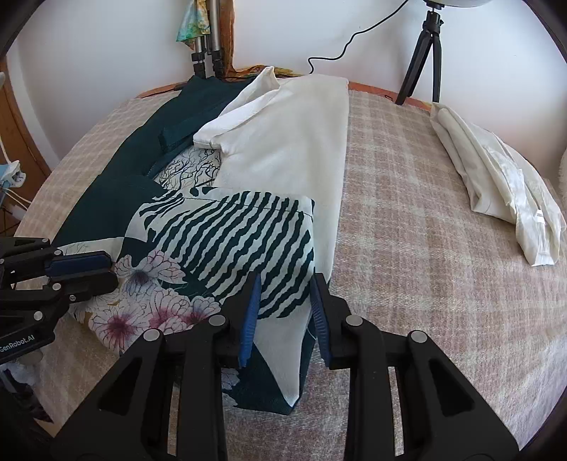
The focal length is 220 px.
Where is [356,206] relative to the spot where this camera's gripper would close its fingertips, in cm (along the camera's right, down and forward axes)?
(5.2, -4.9, 2.6)

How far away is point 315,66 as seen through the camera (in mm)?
357

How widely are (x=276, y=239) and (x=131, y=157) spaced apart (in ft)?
0.657

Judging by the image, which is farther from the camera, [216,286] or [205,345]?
[216,286]

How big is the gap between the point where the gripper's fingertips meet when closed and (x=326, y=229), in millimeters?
44

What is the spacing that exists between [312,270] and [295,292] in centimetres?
1.6

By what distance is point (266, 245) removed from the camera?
128 millimetres

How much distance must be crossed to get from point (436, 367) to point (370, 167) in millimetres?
173

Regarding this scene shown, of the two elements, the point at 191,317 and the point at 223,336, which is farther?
the point at 191,317

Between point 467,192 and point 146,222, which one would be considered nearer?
point 146,222

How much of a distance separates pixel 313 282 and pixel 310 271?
1.2 cm

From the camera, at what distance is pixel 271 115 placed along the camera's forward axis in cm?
24.0

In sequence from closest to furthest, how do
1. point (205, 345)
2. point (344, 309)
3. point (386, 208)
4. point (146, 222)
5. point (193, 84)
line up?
point (205, 345) → point (344, 309) → point (146, 222) → point (386, 208) → point (193, 84)

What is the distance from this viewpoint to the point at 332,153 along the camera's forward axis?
19.1 centimetres

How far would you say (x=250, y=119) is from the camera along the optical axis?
0.772ft

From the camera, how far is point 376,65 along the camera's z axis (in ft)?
1.046

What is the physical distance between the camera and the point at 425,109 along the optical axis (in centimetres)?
29.8

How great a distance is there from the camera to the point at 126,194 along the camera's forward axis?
0.501 feet

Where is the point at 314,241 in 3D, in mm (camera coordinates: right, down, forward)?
(19, 11, 134)

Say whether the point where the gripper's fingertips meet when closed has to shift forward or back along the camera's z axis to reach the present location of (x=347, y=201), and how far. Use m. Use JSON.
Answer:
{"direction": "forward", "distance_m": 0.029}

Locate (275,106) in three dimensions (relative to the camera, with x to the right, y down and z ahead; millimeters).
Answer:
(-11, -152, 255)

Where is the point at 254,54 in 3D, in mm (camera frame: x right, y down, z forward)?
(-63, -359, 355)

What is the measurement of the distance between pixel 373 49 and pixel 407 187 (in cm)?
33.3

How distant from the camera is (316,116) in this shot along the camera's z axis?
0.776ft

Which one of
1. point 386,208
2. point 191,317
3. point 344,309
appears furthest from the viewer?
point 386,208

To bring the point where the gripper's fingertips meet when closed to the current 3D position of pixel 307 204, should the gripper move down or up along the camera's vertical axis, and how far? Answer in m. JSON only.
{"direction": "up", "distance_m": 0.049}

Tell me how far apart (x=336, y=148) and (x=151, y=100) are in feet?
1.370
